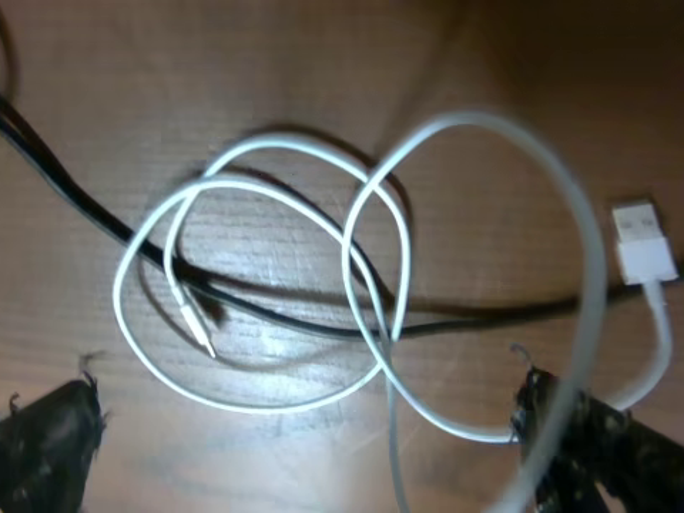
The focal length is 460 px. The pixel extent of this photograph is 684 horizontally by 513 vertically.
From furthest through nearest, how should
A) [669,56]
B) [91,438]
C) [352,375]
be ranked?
[352,375] → [669,56] → [91,438]

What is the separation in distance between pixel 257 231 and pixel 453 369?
0.101 meters

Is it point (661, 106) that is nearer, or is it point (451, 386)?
point (661, 106)

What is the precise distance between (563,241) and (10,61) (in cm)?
20.6

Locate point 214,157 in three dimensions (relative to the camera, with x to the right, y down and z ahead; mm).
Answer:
(-46, -35, 162)

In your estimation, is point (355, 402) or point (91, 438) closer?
point (91, 438)

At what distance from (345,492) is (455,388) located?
0.080 m

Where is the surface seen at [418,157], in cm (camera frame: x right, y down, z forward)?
(2.6, -3.4, 16.4)

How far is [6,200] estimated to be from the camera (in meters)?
0.166

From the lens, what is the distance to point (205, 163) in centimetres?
16.2

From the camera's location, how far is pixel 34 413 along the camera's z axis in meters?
0.070

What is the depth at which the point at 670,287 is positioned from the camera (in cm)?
18.6

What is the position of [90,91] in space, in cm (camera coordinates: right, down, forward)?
(-8.7, -5.7, 15.1)

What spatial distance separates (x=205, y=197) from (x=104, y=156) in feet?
0.130

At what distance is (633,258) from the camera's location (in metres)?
0.180

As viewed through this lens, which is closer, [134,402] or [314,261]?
[314,261]

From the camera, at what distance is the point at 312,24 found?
0.479 ft

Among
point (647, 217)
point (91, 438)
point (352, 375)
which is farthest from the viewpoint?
point (352, 375)

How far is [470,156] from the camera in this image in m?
0.164

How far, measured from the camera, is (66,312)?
18.6 cm

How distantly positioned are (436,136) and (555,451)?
0.354 ft

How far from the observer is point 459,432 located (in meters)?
0.214

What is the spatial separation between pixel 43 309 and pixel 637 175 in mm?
235
